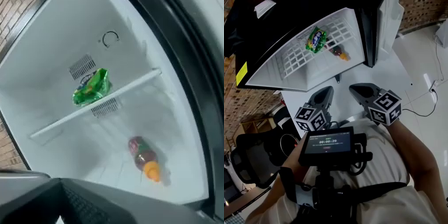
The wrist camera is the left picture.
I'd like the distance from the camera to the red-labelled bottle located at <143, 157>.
31.3 centimetres
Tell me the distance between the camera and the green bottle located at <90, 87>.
26.4 centimetres
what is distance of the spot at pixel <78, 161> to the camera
45.1 centimetres
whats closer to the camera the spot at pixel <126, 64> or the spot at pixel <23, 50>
the spot at pixel <23, 50>
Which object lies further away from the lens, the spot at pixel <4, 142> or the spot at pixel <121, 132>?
the spot at pixel <4, 142>
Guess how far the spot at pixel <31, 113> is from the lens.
35.5 centimetres
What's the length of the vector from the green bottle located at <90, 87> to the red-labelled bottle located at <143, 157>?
19.6 centimetres
